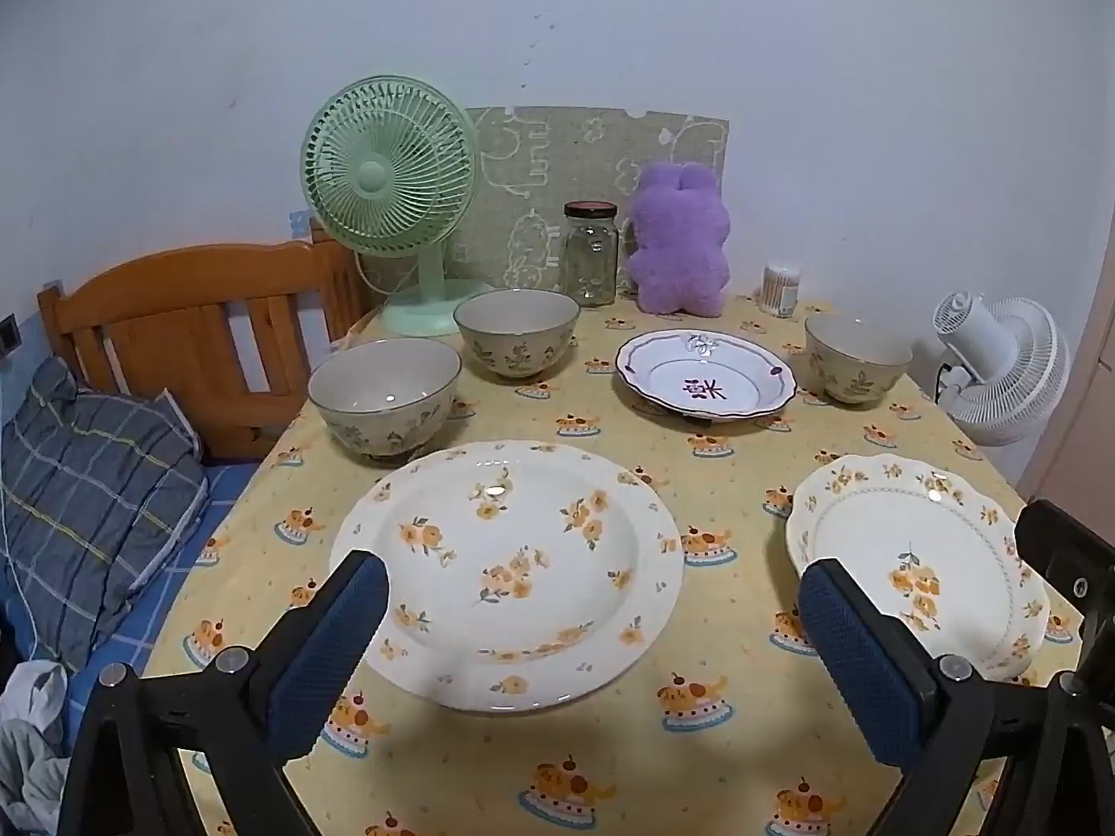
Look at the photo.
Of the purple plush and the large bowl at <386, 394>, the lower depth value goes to the large bowl.
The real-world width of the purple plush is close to 12.5 cm.
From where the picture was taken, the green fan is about 43.9 cm away.
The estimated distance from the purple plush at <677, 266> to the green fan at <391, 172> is 37.6 cm.
